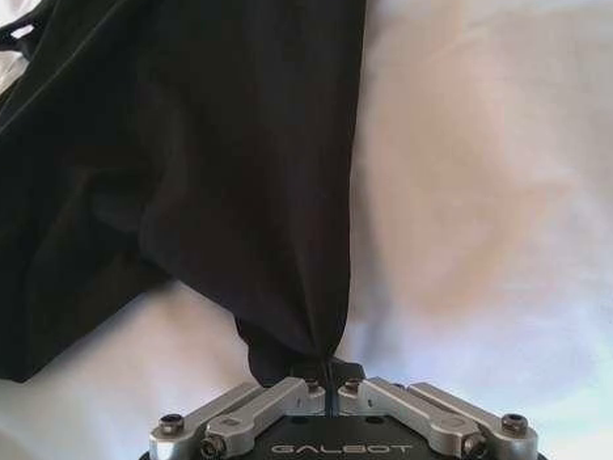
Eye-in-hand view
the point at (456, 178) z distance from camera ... 24.9 cm
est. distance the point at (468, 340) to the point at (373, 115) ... 14.5 cm
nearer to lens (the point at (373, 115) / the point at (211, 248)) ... The point at (211, 248)
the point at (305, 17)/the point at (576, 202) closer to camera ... The point at (576, 202)
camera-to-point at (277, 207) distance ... 25.6 cm
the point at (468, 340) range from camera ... 20.9 cm
